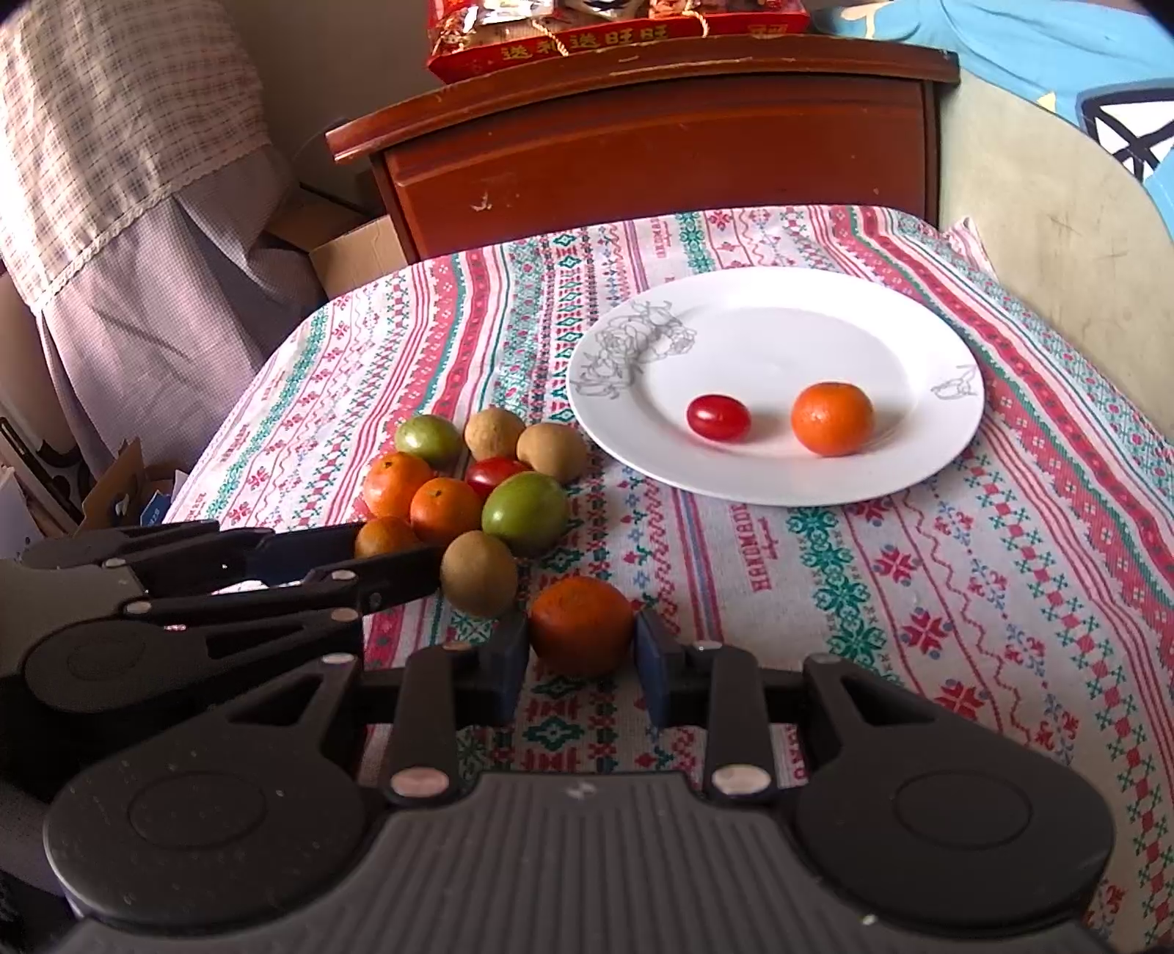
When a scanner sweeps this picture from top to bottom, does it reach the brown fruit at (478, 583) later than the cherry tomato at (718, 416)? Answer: yes
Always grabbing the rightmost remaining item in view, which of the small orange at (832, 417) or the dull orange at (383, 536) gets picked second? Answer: the dull orange
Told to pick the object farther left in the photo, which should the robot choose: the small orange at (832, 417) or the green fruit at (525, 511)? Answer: the green fruit
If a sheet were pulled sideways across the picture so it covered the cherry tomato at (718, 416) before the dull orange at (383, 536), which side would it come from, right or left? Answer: right
